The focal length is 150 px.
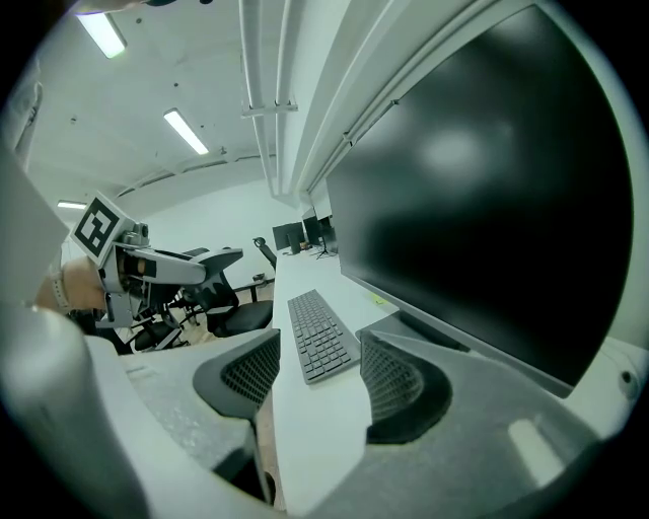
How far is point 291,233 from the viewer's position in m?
2.085

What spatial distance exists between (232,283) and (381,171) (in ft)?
12.319

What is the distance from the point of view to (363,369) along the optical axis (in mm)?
99

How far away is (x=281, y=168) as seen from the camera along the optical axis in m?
2.043

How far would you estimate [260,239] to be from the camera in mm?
2258

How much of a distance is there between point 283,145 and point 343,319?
1833 mm

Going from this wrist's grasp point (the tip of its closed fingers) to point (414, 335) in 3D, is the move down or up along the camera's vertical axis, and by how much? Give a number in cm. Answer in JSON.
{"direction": "down", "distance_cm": 11.9}

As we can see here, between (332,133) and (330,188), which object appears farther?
(332,133)

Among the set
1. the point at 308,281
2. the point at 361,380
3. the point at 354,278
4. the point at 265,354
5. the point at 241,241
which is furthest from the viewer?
the point at 241,241

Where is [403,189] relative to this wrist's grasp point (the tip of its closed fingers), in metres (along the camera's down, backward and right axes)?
(-0.149, -0.080, 0.120)

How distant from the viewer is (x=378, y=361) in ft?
0.275

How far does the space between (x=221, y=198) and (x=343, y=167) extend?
3600 mm

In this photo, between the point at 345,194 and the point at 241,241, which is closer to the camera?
the point at 345,194

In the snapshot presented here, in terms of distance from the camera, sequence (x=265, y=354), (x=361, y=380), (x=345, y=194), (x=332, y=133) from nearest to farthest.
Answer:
(x=265, y=354) < (x=361, y=380) < (x=345, y=194) < (x=332, y=133)

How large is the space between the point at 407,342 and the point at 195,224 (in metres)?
4.013

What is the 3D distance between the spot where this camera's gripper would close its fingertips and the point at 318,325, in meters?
0.321

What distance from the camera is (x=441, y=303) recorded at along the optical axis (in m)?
0.163

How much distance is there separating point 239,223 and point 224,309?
2667 mm

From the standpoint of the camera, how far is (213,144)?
2045 mm

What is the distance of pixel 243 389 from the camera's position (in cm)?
6.4

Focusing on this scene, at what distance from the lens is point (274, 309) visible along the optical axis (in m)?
0.596

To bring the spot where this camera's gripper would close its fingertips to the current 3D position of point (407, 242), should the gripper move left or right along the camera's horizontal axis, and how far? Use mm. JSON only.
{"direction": "right", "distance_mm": 132}

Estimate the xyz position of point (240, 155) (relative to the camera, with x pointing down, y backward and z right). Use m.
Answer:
(-2.223, -2.716, -1.742)

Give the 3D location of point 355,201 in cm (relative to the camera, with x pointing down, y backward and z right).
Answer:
(-12.4, -31.5, 7.4)

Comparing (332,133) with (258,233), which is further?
(258,233)

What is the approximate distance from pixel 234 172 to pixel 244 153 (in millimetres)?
493

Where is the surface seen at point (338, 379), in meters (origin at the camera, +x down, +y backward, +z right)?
(0.233, -0.246, 0.032)
